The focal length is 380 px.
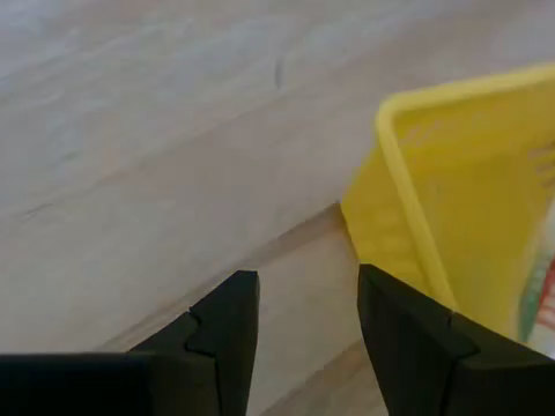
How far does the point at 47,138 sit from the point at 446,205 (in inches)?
6.10

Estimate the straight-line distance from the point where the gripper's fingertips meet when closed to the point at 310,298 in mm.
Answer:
32

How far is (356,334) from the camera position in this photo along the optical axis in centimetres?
14.0

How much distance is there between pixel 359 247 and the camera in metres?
0.140

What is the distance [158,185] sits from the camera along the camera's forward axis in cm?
13.3

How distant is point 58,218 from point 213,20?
0.095m

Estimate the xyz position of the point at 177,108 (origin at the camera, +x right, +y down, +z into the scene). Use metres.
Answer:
(-0.037, -0.037, 0.139)

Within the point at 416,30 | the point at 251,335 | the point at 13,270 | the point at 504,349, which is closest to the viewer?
the point at 504,349

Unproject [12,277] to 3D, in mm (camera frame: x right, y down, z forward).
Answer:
(-85, 22, 117)

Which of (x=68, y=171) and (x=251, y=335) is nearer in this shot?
(x=251, y=335)

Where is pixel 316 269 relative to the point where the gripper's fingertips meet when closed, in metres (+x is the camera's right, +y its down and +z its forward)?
(0.006, 0.003, 0.031)

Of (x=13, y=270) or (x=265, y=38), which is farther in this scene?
(x=265, y=38)

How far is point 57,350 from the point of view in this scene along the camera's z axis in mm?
116

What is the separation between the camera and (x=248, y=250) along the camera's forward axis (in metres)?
0.136

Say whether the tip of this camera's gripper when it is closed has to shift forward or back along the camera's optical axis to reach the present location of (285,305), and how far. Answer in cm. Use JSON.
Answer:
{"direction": "forward", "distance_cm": 2.6}

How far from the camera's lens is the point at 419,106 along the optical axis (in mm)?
107

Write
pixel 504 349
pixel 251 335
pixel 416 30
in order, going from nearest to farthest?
pixel 504 349 < pixel 251 335 < pixel 416 30

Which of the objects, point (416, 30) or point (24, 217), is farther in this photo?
point (416, 30)

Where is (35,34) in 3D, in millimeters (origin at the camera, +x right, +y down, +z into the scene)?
(-87, -62, 131)

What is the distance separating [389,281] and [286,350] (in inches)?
2.25

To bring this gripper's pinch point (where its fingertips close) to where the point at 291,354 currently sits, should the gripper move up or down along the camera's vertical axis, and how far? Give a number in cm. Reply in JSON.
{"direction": "down", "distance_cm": 3.2}

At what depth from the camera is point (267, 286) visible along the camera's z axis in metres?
0.135

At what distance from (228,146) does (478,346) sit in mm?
105

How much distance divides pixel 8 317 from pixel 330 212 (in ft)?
0.375

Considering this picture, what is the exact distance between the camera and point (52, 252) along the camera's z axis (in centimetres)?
12.1

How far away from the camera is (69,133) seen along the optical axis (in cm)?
12.8

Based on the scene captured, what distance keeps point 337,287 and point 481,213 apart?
0.073 metres
